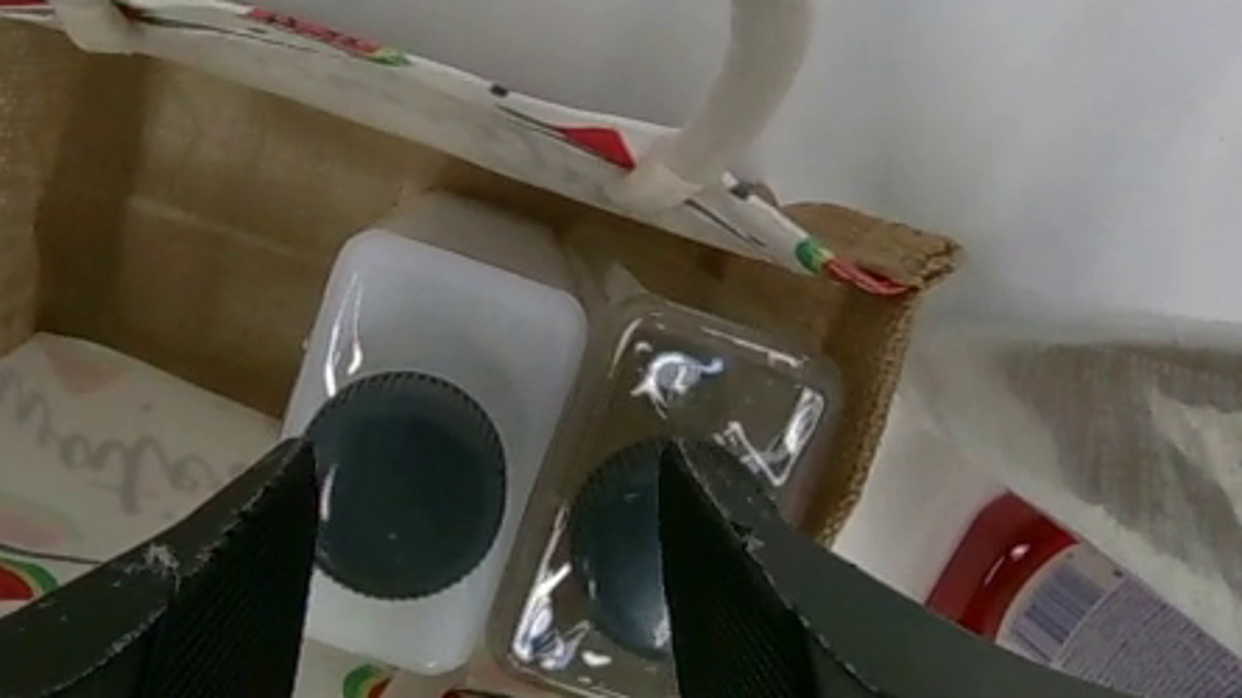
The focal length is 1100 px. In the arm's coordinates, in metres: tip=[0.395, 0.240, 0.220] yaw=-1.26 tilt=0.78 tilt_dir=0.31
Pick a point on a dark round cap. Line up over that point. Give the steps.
Dark round cap: at (408, 456)
Where the gripper would land: (484, 412)
Error right in the picture ≈ -0.013 m
Error up in the picture ≈ -0.006 m
Picture right, in the arm's axes = (cos(yaw), sin(yaw)) = (cos(-1.26), sin(-1.26)) = (0.306, -0.952)
Picture up, in the arm's axes = (-sin(yaw), cos(yaw)) = (0.952, 0.306)
Move = error right × picture right + error up × picture up = -0.013 × (0.306, -0.952) + (-0.006) × (0.952, 0.306) = (-0.010, 0.011) m
Goal = tip + move = (0.395, 0.240) + (-0.010, 0.011) = (0.385, 0.251) m
Length of the move = √((-0.010)² + 0.011²) = 0.015 m
Lined up already (within 0.02 m)? 0.015 < 0.02, so yes
